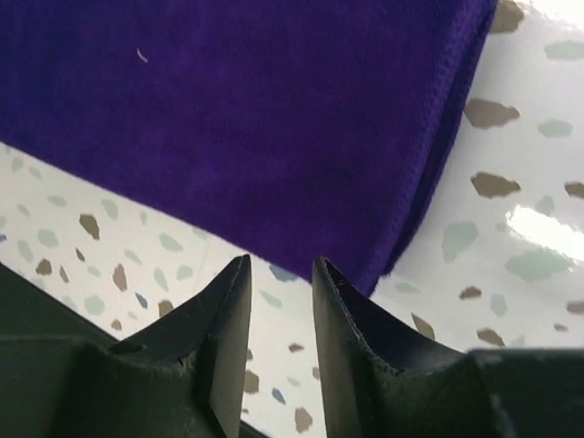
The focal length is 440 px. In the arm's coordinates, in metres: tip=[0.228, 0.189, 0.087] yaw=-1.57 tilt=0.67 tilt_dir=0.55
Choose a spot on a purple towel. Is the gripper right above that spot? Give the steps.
Purple towel: at (267, 91)
Where the gripper would land: (334, 212)
Error right in the picture ~ -0.035 m
Error up in the picture ~ 0.055 m
Picture right, in the arm's axes = (cos(yaw), sin(yaw)) = (cos(-1.57), sin(-1.57)) = (0.001, -1.000)
Picture up, in the arm's axes = (-sin(yaw), cos(yaw)) = (1.000, 0.001)
Move = error right * picture right + error up * picture up = -0.035 * (0.001, -1.000) + 0.055 * (1.000, 0.001) = (0.055, 0.035) m
Goal = tip + move = (0.228, 0.189) + (0.055, 0.035) = (0.283, 0.224) m
Distance to move = sqrt(0.055**2 + 0.035**2) = 0.065 m
Lined up (within 0.02 m)? 0.065 >= 0.02, so no
